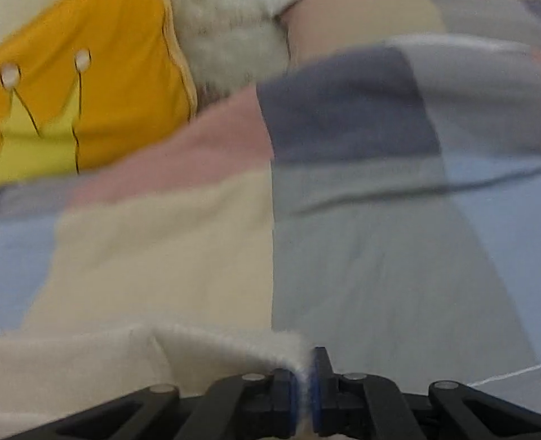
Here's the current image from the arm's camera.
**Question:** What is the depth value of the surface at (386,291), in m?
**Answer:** 0.276 meters.

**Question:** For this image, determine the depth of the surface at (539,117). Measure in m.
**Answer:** 0.366 meters.

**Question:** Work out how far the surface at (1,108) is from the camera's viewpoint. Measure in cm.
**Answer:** 62.5 centimeters.

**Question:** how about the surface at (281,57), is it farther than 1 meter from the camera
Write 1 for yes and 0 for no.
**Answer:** 0

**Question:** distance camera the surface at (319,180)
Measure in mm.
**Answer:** 388 millimeters.

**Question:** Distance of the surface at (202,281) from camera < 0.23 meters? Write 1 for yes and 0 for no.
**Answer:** 0

